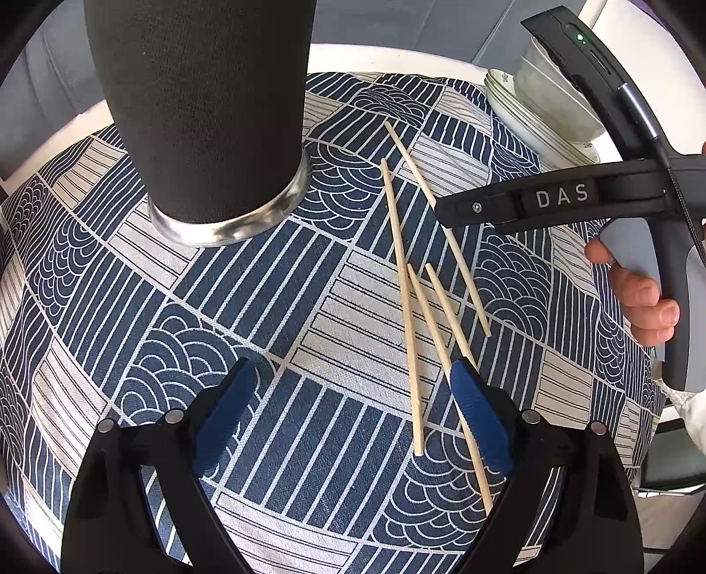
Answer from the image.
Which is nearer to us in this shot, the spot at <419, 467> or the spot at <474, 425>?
the spot at <474, 425>
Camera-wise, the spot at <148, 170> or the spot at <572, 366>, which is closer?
the spot at <148, 170>
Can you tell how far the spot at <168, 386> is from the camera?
4.2 inches
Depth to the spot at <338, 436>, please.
4.5 inches
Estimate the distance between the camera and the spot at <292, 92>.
3.9 inches
